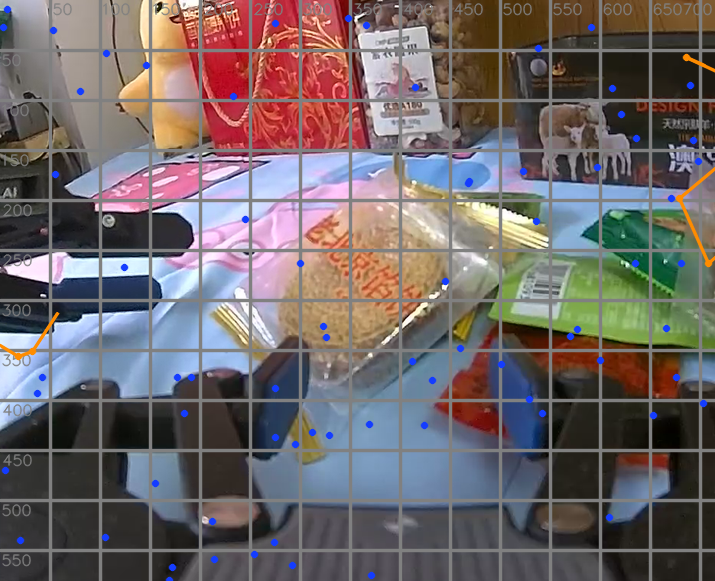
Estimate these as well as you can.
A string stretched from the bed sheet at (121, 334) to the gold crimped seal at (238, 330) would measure 9.7 cm.
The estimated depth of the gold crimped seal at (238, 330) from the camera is 23.4 cm.
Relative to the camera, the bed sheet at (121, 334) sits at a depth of 29.0 cm.
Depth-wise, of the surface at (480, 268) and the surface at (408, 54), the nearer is the surface at (480, 268).
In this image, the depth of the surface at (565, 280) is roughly 21.1 cm.
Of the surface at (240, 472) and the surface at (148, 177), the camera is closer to the surface at (240, 472).
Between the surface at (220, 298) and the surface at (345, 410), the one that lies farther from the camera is the surface at (220, 298).
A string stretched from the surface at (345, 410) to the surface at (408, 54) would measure 33.8 cm.
